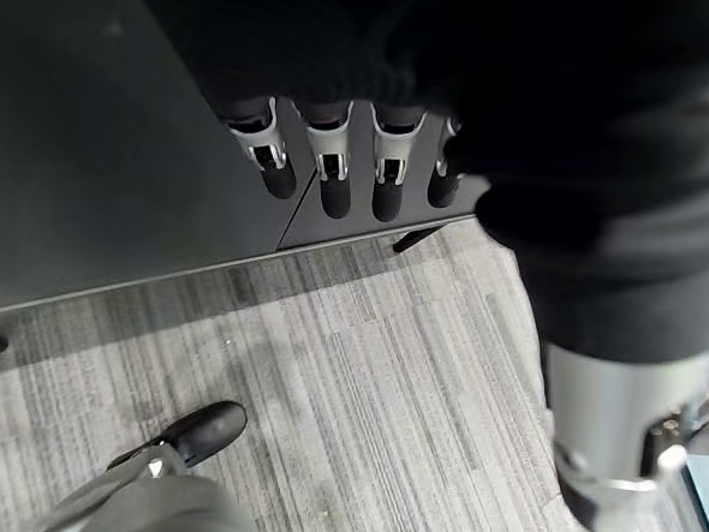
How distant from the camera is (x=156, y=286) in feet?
2.024

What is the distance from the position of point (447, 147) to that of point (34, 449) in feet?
2.164

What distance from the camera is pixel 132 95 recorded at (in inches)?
6.65

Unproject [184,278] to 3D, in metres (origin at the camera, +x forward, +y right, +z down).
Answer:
(0.636, -0.280, 0.021)

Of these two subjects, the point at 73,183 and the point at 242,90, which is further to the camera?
the point at 73,183

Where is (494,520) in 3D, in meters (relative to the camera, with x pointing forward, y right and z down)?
(0.655, 0.256, 0.465)

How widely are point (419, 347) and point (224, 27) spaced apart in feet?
2.366

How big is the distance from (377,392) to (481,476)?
0.254 m

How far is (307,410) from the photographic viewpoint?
0.623 meters

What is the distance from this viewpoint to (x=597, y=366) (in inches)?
2.43

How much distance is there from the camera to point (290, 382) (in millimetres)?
631

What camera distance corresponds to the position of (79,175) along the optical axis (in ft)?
0.674

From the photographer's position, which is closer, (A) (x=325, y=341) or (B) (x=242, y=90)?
(B) (x=242, y=90)

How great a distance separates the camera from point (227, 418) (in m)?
0.569

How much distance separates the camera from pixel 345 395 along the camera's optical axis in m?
0.654

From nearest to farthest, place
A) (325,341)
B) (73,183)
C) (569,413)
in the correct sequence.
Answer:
(569,413) < (73,183) < (325,341)

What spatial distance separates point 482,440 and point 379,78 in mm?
779

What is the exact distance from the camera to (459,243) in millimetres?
894

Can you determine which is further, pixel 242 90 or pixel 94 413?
pixel 94 413

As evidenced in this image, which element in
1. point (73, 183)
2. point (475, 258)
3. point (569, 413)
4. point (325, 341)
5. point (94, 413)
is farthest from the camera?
point (475, 258)

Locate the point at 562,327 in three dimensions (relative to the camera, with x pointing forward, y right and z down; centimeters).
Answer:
(6.4, 3.7, 1.1)

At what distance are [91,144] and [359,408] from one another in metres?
0.576

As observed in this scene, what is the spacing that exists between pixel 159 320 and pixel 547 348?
0.631m
